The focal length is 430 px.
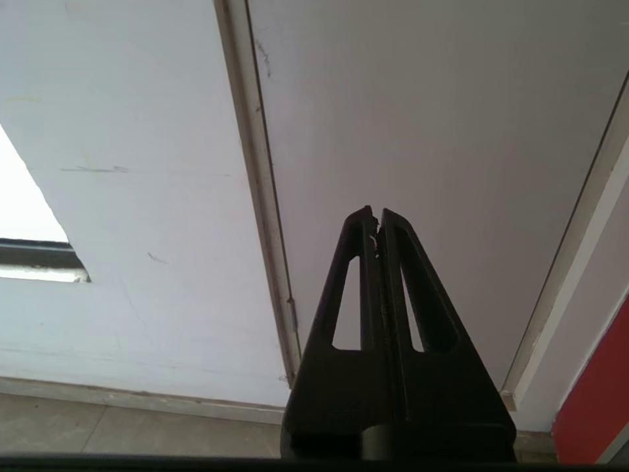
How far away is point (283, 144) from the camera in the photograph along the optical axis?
2.301 feet

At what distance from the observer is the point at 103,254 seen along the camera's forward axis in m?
0.888

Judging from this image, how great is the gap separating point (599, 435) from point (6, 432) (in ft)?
4.972

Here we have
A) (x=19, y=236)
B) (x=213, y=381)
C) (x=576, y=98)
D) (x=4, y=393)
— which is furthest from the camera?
(x=4, y=393)

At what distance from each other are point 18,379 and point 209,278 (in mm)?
871

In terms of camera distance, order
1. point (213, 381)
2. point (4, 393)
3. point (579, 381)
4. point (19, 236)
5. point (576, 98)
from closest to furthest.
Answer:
point (576, 98) → point (579, 381) → point (19, 236) → point (213, 381) → point (4, 393)

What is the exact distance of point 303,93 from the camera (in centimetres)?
64.2

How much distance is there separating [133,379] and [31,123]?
0.755 metres

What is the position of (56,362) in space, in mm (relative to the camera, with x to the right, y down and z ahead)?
(-709, 348, 1206)

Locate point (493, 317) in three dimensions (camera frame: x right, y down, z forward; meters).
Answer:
(0.371, 0.169, 0.861)

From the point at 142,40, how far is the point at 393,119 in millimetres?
369

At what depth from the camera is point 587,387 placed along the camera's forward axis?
0.829m

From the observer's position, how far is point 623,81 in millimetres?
548

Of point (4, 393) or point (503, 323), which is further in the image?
point (4, 393)

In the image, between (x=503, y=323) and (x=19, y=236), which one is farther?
(x=19, y=236)

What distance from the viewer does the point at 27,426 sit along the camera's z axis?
4.152 feet

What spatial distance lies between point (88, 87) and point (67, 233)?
335mm

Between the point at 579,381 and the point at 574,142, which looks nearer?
the point at 574,142

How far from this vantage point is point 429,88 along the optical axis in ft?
1.974

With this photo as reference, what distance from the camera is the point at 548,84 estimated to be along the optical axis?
1.864ft

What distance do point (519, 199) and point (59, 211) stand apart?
32.68 inches

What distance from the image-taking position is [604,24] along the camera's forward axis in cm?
51.4

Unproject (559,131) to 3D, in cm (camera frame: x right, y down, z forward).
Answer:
(35.8, -15.3, 60.4)
